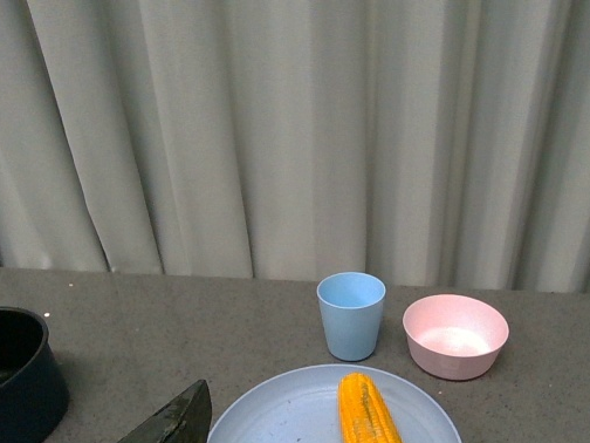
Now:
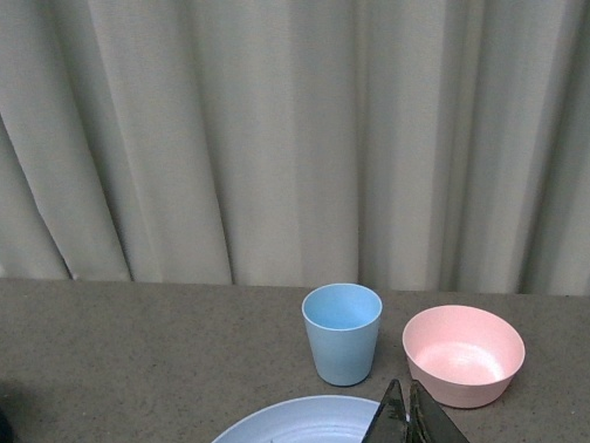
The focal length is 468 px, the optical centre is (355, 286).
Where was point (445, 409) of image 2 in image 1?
[439, 381]
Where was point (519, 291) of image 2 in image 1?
[510, 288]
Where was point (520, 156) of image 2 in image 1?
[508, 166]
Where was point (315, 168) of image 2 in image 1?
[329, 174]
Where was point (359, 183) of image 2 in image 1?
[368, 188]
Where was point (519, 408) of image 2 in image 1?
[503, 381]
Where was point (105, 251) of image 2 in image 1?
[142, 246]
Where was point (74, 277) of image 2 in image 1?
[112, 270]
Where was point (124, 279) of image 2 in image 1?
[157, 272]
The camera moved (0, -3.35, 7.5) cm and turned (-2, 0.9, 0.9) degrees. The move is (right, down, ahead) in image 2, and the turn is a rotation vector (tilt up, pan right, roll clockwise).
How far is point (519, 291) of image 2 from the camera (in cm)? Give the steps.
In image 1: (510, 288)
Lens distortion: small
Corrected for the turn = (510, 288) rotated by (2, -0.9, -0.9) degrees = (502, 269)
Parallax in y = 269 − 291 = -22 px
Pixels from centre = 269 − 286 = -17 px
Depth = (focal length × move down − pixels from centre × move ahead) / parallax = (468 × (-3.35) − (-17) × 7.5) / (-22) = (-1567.8 − (-127.5)) / (-22) = -1440.3 / (-22) = 65.5 cm
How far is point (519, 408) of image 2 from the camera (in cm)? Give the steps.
In image 1: (503, 381)
Lens distortion: small
Corrected for the turn = (503, 381) rotated by (2, -0.9, -0.9) degrees = (495, 361)
Parallax in y = 361 − 408 = -47 px
Pixels from centre = 361 − 286 = 75 px
Depth = (focal length × move down − pixels from centre × move ahead) / parallax = (468 × (-3.35) − 75 × 7.5) / (-47) = (-1567.8 − 562.5) / (-47) = -2130.3 / (-47) = 45.3 cm
